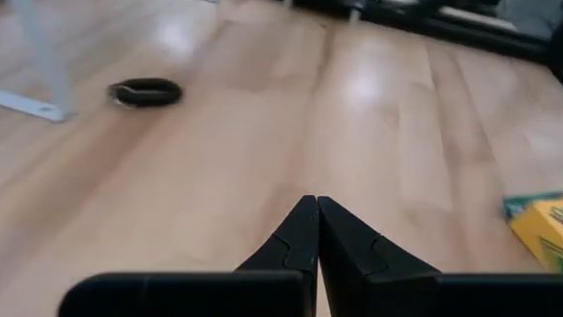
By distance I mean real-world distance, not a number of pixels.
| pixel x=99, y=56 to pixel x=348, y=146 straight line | 26.4 cm |
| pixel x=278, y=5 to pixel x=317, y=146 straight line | 31.9 cm |
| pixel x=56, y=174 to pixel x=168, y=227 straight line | 8.9 cm |
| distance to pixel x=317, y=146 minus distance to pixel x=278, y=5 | -22.1 cm |
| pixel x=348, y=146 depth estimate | 27.2 cm |
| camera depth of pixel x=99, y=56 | 32.1 cm |
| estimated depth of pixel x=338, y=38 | 43.0 cm |
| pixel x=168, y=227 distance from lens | 19.6 cm |
